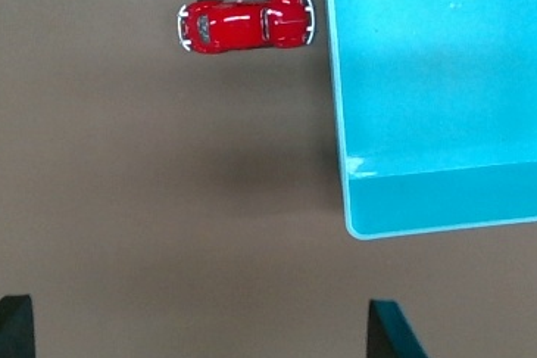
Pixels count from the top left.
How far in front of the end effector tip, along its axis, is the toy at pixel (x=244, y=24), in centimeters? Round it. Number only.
30
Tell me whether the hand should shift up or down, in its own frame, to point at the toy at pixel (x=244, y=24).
up
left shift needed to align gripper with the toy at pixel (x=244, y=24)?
no
